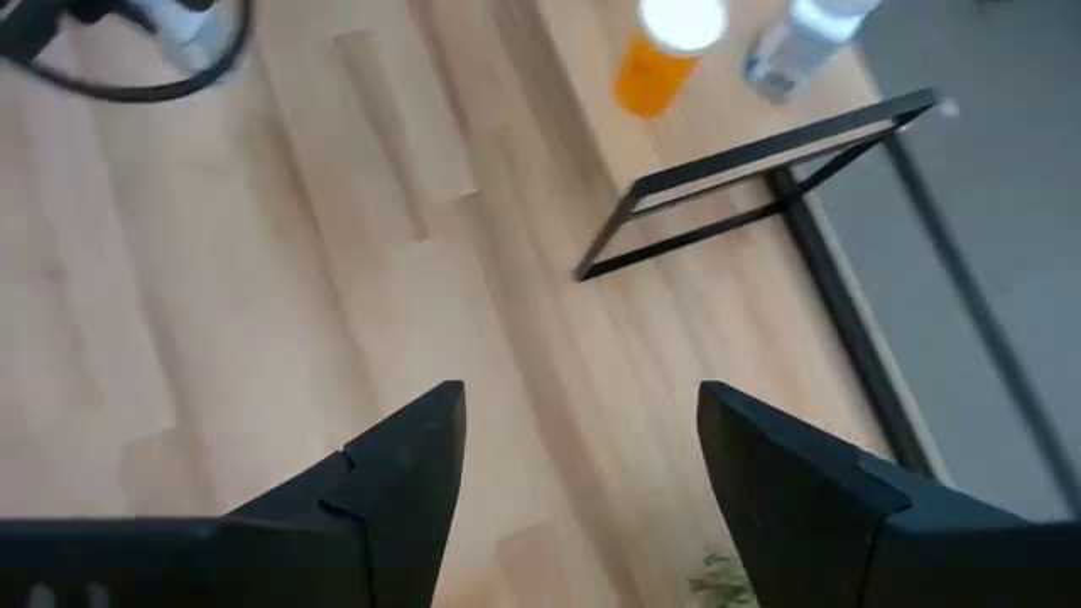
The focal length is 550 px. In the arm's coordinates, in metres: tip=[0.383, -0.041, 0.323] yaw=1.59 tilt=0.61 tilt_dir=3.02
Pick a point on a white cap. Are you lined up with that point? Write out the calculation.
White cap: at (693, 27)
Spot straight below the gripper: (509, 432)
Error right in the picture ≈ 0.079 m
Error up in the picture ≈ 0.193 m
Picture right, in the arm's axes = (cos(yaw), sin(yaw)) = (cos(1.59), sin(1.59)) = (-0.019, 1.000)
Picture up, in the arm's axes = (-sin(yaw), cos(yaw)) = (-1.000, -0.019)
Move = error right × picture right + error up × picture up = 0.079 × (-0.019, 1.000) + 0.193 × (-1.000, -0.019) = (-0.195, 0.075) m
Goal = tip + move = (0.383, -0.041) + (-0.195, 0.075) = (0.188, 0.034) m
Distance to move = √((-0.195)² + 0.075²) = 0.209 m
Lined up (within 0.02 m)? 0.209 ≥ 0.02, so no
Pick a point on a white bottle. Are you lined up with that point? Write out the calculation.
White bottle: at (794, 49)
Spot straight below the gripper: (509, 432)
Error right in the picture ≈ 0.150 m
Error up in the picture ≈ 0.208 m
Picture right, in the arm's axes = (cos(yaw), sin(yaw)) = (cos(1.59), sin(1.59)) = (-0.019, 1.000)
Picture up, in the arm's axes = (-sin(yaw), cos(yaw)) = (-1.000, -0.019)
Move = error right × picture right + error up × picture up = 0.150 × (-0.019, 1.000) + 0.208 × (-1.000, -0.019) = (-0.211, 0.146) m
Goal = tip + move = (0.383, -0.041) + (-0.211, 0.146) = (0.172, 0.105) m
Distance to move = √((-0.211)² + 0.146²) = 0.257 m
Lined up (within 0.02 m)? 0.257 ≥ 0.02, so no
